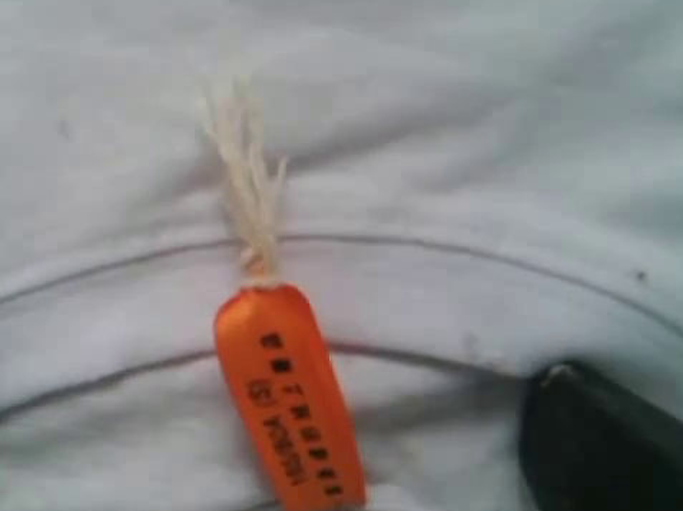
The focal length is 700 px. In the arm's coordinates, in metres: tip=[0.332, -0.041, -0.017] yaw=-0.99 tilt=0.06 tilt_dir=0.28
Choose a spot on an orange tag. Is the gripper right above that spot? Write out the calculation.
Orange tag: at (291, 402)
Going straight down, the gripper lands at: (247, 413)
Gap right in the image ≈ 0.006 m
Gap up in the image ≈ 0.011 m
Image right, in the arm's axes = (cos(yaw), sin(yaw)) = (cos(-0.99), sin(-0.99)) = (0.549, -0.836)
Image up, in the arm's axes = (-sin(yaw), cos(yaw)) = (0.836, 0.549)
Move = gap right × image right + gap up × image up = 0.006 × (0.549, -0.836) + 0.011 × (0.836, 0.549) = (0.012, 0.001) m
Target = tip + move = (0.332, -0.041) + (0.012, 0.001) = (0.344, -0.040) m
Length of the move = √(0.012² + 0.001²) = 0.012 m
Lined up (within 0.02 m)? 0.012 < 0.02, so yes
